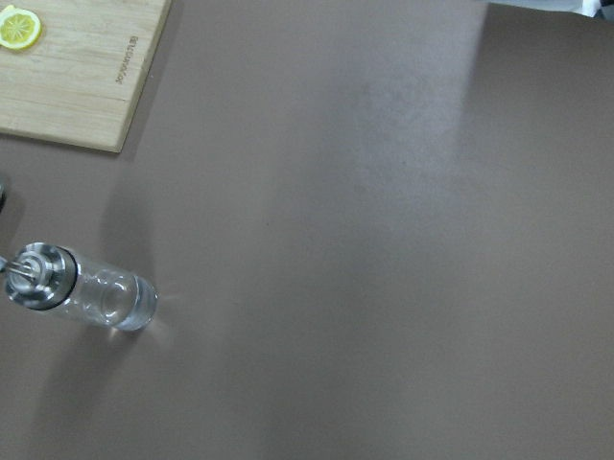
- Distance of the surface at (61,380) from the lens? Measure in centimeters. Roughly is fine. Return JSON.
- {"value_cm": 48}
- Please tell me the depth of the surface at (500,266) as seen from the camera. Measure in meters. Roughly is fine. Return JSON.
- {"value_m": 0.47}
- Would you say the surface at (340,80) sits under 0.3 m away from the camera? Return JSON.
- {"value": false}
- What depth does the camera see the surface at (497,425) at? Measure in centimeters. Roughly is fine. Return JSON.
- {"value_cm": 43}
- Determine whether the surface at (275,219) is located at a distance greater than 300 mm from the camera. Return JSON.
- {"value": true}
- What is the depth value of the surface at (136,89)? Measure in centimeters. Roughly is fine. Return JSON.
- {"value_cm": 56}
